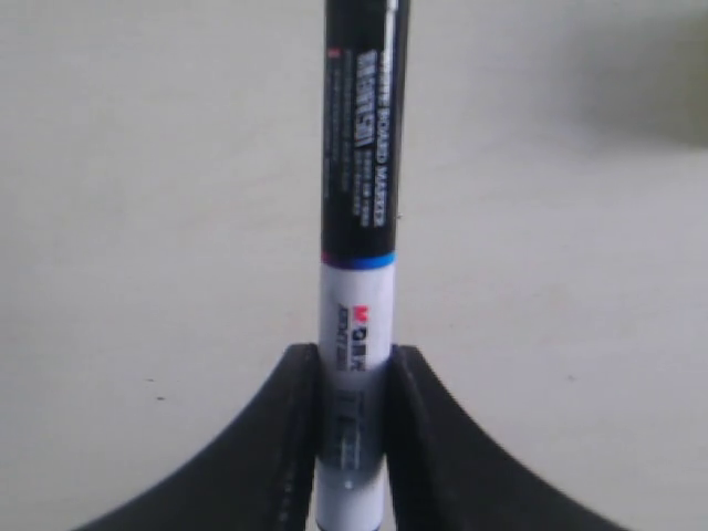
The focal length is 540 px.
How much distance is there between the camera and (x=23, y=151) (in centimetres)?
20.9

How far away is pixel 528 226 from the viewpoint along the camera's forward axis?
21.6cm

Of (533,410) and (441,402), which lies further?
(533,410)

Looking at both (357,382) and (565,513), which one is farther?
(357,382)

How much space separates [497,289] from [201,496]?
0.567ft

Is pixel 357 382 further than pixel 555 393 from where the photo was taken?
No

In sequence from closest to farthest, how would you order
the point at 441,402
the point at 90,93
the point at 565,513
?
the point at 565,513 → the point at 441,402 → the point at 90,93

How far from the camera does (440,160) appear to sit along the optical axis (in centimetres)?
21.2

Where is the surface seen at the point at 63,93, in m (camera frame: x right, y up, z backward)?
(-0.109, 0.056, -0.207)

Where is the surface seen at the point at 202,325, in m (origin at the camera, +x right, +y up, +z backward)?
(-0.059, -0.034, -0.218)

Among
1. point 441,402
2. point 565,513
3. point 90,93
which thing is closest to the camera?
point 565,513

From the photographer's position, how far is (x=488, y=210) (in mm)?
215

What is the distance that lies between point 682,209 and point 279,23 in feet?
0.57

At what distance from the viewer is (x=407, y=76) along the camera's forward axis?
8.19 inches

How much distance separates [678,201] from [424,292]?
0.11 m

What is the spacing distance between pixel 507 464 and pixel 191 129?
0.570ft

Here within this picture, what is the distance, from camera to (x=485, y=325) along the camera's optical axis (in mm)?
221

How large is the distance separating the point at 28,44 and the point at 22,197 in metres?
0.06

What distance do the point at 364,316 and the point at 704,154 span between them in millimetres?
187

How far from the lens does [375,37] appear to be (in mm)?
84

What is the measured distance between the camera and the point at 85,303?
21.6cm

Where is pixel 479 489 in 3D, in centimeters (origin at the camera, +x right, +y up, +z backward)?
(1.6, -3.0, -6.7)

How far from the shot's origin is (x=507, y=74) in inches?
8.24
